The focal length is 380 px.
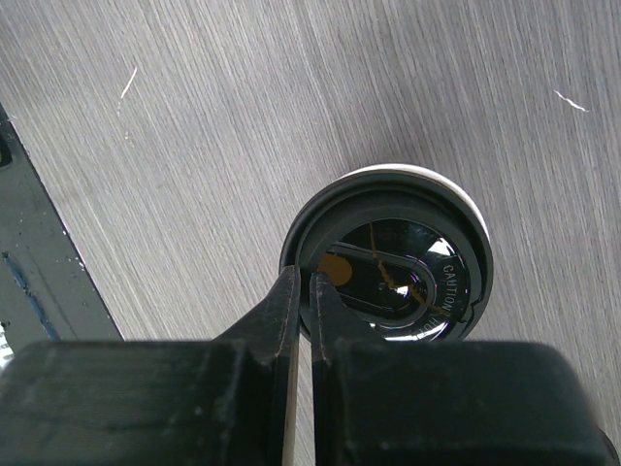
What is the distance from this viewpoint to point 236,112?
26.0 centimetres

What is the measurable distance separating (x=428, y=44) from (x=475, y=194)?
0.103 m

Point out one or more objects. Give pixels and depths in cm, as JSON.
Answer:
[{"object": "black sip lid", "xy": [403, 281], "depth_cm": 14.9}]

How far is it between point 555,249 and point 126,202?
315mm

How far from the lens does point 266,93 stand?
0.836 ft

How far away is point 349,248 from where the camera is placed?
0.148 m

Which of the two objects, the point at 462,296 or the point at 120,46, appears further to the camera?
the point at 120,46

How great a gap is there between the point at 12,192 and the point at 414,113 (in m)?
0.310

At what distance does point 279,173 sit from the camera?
0.269m

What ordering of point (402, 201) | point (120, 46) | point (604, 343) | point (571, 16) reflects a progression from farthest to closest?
point (604, 343)
point (120, 46)
point (571, 16)
point (402, 201)

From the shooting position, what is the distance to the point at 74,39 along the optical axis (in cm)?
25.8

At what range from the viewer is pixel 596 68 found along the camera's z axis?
0.231 m

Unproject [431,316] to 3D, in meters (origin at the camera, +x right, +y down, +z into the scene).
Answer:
(0.048, 0.033, 0.152)

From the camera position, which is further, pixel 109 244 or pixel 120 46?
pixel 109 244

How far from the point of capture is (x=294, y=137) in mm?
261

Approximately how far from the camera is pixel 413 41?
0.777ft

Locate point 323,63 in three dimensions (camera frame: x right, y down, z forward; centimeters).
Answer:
(0.7, -11.0, 24.6)

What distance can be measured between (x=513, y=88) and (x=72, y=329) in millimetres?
389
